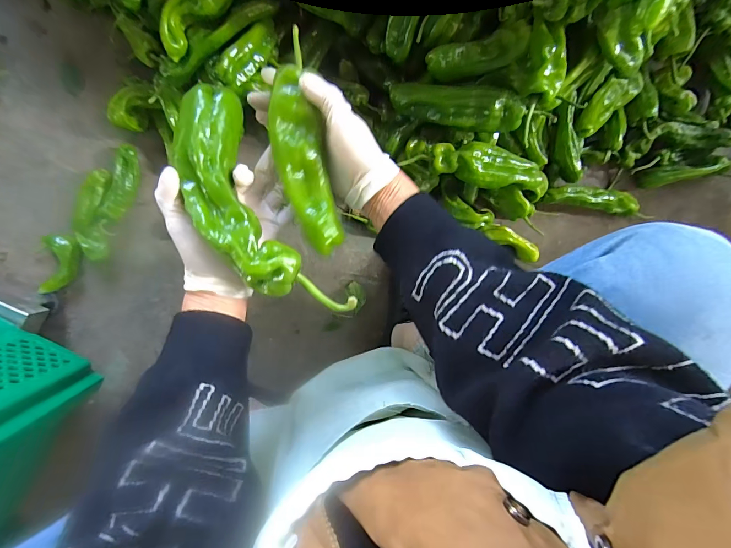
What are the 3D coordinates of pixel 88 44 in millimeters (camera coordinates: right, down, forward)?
(-494, -410, 640)

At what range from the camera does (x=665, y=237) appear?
0.288m

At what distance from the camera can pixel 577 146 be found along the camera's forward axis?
1.910 ft

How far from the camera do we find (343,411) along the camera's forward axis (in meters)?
0.480

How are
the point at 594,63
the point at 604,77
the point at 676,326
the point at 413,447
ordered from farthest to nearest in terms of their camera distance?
the point at 604,77 > the point at 594,63 > the point at 413,447 > the point at 676,326

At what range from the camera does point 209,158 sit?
1.018ft

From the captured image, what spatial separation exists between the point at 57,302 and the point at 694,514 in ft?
2.823

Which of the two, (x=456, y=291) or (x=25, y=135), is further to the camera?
(x=25, y=135)

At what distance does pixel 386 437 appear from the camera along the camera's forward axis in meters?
0.363

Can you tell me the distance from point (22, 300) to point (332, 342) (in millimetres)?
520

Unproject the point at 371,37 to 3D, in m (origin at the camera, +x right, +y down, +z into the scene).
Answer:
(0.009, -0.344, 0.521)

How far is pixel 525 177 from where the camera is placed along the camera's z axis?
533mm

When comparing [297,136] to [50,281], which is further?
[50,281]

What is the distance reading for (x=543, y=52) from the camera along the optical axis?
43.1 cm

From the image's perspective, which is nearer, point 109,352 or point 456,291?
point 456,291

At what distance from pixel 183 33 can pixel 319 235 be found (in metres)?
0.363

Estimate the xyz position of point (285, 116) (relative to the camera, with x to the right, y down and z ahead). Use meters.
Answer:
(-0.074, -0.146, 0.333)

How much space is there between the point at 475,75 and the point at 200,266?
1.433 feet

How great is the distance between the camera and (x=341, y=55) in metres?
0.588

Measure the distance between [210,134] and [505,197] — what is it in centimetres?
45.2

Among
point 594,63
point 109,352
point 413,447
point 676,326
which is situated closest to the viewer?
point 676,326

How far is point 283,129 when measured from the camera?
33.6 centimetres

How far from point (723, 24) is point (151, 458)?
3.213 ft
